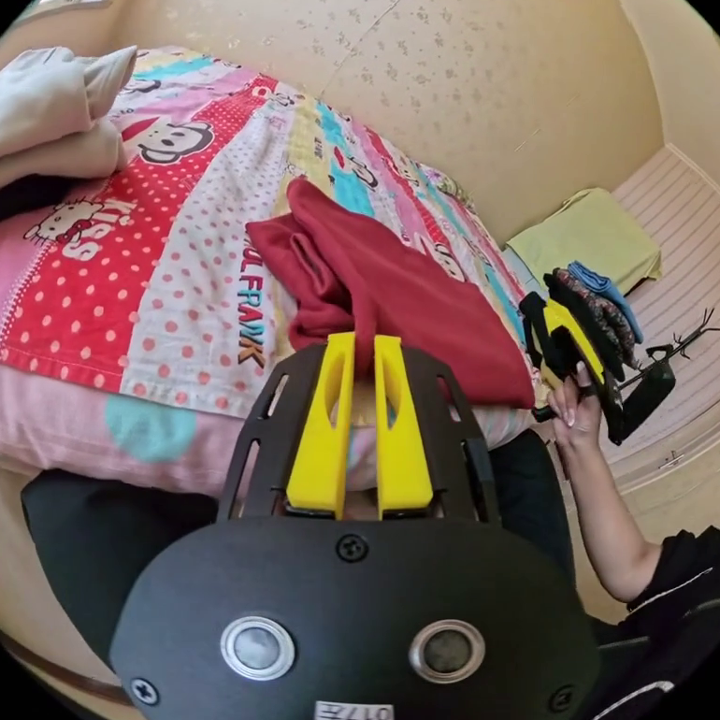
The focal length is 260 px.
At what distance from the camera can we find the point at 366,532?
0.171 feet

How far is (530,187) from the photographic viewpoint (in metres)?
1.75

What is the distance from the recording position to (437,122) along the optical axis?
1.28 m

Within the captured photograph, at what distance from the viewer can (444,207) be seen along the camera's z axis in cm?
126.1

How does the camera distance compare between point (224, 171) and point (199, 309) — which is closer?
point (199, 309)

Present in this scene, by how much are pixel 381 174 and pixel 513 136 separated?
58.02 inches

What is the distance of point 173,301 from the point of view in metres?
0.19

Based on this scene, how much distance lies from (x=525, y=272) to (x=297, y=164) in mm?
2470

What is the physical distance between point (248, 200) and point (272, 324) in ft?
0.73

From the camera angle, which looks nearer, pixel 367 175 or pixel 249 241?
pixel 249 241

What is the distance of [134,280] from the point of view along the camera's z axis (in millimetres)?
174

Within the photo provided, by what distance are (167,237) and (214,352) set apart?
14.7cm

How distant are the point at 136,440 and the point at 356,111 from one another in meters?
1.90

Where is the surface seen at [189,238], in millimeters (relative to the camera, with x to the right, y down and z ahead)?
(-184, -127, 230)

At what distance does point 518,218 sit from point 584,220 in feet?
2.33

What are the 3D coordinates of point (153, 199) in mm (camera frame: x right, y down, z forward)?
(-254, -190, 226)

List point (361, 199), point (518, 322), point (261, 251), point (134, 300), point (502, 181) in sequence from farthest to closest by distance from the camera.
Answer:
1. point (502, 181)
2. point (518, 322)
3. point (361, 199)
4. point (261, 251)
5. point (134, 300)

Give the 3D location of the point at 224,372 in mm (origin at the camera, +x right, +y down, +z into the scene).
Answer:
(-110, 11, 199)

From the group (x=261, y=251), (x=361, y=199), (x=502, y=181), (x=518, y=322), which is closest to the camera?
(x=261, y=251)

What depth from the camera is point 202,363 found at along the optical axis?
0.625 feet

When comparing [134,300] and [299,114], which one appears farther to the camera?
[299,114]

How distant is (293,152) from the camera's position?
1.658 ft

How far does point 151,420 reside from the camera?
0.16 m
